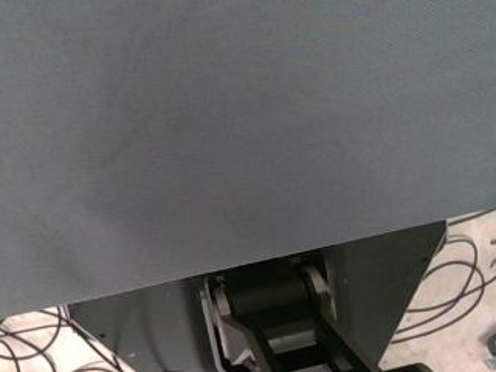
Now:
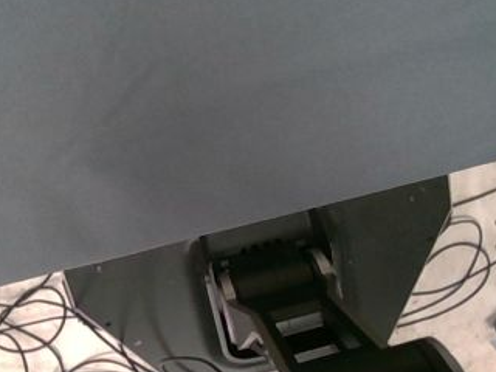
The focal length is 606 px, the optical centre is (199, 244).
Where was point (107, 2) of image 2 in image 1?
[109, 52]
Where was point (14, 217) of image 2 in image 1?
[12, 255]
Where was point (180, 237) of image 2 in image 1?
[176, 277]
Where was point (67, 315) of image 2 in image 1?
[62, 324]
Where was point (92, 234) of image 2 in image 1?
[88, 272]
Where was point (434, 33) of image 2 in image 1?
[429, 87]
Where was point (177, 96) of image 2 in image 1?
[175, 143]
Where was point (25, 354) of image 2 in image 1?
[19, 361]
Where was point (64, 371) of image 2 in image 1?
out of view
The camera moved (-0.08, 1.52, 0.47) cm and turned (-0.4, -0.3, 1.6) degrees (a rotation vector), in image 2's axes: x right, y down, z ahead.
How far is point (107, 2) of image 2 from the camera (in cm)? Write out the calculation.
Same point in image 1: (109, 52)
Lens distortion: small
Corrected for the turn = (109, 52) rotated by (0.4, 0.3, -1.6) degrees = (107, 50)
Parallax in y = 50 - 2 = 48 px
Pixels from centre = 50 - 244 = -194 px
Depth = (focal length * move down - pixels from centre * move ahead) / parallax = (606 * 1.52 - (-194) * 0.47) / 48 = (921.12 - (-91.18)) / 48 = 1012.3 / 48 = 21.1 cm
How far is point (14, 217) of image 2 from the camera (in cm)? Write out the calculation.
Same point in image 1: (12, 255)
Lens distortion: small
Corrected for the turn = (12, 255) rotated by (0.4, 0.3, -1.6) degrees = (16, 256)
Parallax in y = 256 - 217 = 39 px
Pixels from centre = 256 - 244 = 12 px
Depth = (focal length * move down - pixels from centre * move ahead) / parallax = (606 * 1.52 - 12 * 0.47) / 39 = (921.12 - 5.64) / 39 = 915.48 / 39 = 23.5 cm
